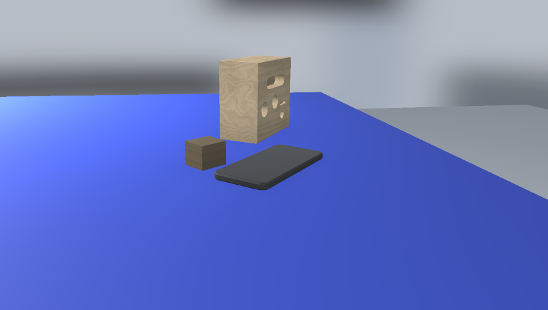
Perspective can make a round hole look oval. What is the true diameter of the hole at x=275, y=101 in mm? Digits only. 22
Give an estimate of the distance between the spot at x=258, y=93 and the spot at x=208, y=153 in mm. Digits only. 141
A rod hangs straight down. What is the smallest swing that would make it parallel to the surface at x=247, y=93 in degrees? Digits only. 0
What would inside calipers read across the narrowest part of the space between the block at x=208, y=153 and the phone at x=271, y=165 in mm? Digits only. 17
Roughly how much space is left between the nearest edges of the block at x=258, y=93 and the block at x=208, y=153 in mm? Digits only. 91
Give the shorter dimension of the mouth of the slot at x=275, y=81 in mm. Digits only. 17
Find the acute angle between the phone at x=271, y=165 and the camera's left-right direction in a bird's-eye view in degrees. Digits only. 59
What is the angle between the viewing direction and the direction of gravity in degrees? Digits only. 73
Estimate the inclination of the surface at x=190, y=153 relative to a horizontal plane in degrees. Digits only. 90
